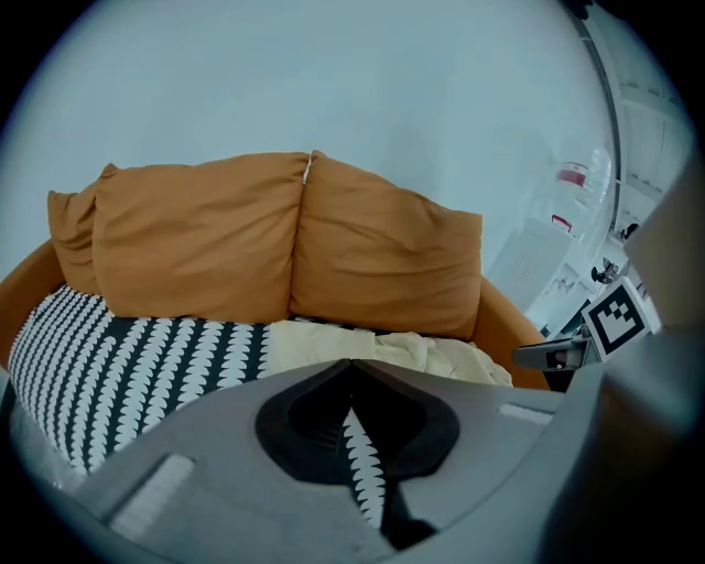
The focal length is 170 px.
The distance between the lens and the spot at pixel (343, 257) is 0.312m.
Of the spot at pixel (494, 180) and the spot at pixel (333, 249), the one with the larger depth is the spot at pixel (494, 180).
The depth of the spot at pixel (234, 340) is 0.279m.
From the lens, the spot at pixel (455, 164) is about 0.445m away.
The spot at pixel (347, 258) sits 0.313m from the camera.
The spot at pixel (234, 340) lies at a distance from the spot at pixel (494, 180) of about 0.985m.
The photo places the spot at pixel (297, 259) at a depth of 0.324m.
